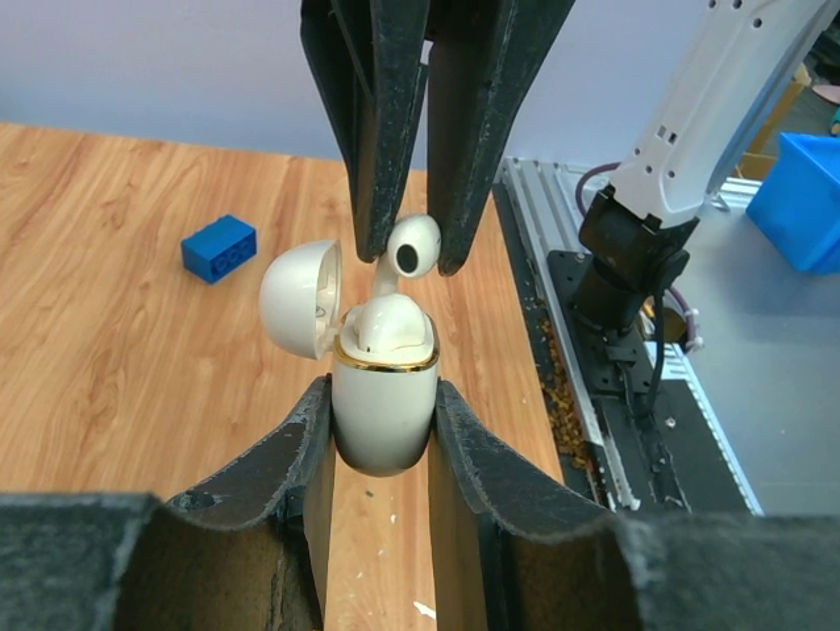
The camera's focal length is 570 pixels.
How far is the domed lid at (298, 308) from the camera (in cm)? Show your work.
Real size ≈ 2.3 cm
Endpoints: (296, 355), (302, 246)
Size in the image = √((302 − 296)² + (355 − 246)²) = 109 px
Depth = focal length × real size / size in the image = 570 × 2.3 / 109 = 12.0 cm
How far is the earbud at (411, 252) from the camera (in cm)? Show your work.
Real size ≈ 1.6 cm
Endpoints: (406, 277), (420, 214)
Size in the image = √((420 − 406)² + (277 − 214)²) = 65 px
Depth = focal length × real size / size in the image = 570 × 1.6 / 65 = 14.0 cm
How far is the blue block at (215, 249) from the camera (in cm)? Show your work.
Real size ≈ 7.2 cm
Endpoints: (188, 268), (250, 227)
Size in the image = √((250 − 188)² + (268 − 227)²) = 74 px
Depth = focal length × real size / size in the image = 570 × 7.2 / 74 = 55.5 cm
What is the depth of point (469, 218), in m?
0.140
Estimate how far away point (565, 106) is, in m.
0.752
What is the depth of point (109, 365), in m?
0.466
